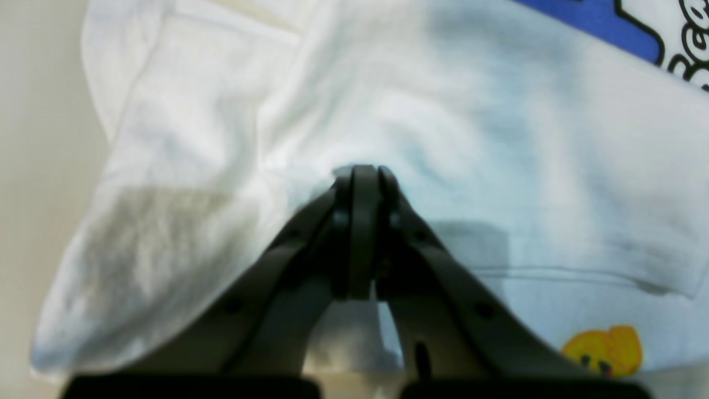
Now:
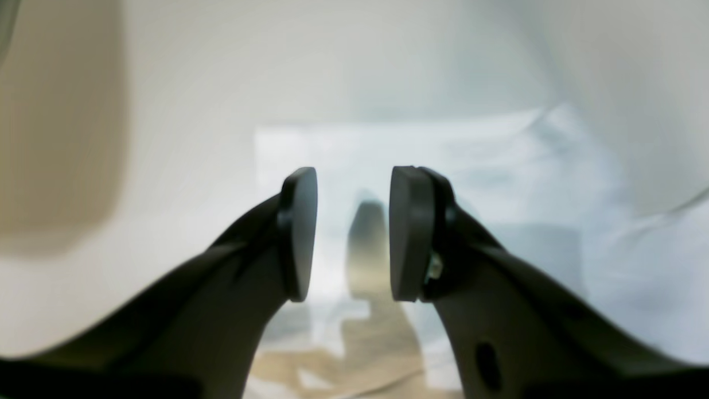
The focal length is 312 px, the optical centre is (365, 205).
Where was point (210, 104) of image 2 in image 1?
out of view
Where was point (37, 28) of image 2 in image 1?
out of view
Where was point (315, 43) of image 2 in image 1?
out of view
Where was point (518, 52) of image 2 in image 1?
out of view
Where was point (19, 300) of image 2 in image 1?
out of view
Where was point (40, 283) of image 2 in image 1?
out of view
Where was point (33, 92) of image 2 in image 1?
out of view
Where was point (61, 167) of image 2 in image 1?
out of view
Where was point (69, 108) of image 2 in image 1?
out of view
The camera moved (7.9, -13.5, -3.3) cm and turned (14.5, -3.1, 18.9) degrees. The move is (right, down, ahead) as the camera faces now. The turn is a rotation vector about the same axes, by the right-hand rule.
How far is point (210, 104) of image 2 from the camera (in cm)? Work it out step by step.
Match in image 1: out of view, so can't triangulate
Estimated depth: about 18.7 cm
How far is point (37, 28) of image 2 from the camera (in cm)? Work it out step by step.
Match in image 1: out of view, so can't triangulate
Estimated depth: about 20.2 cm
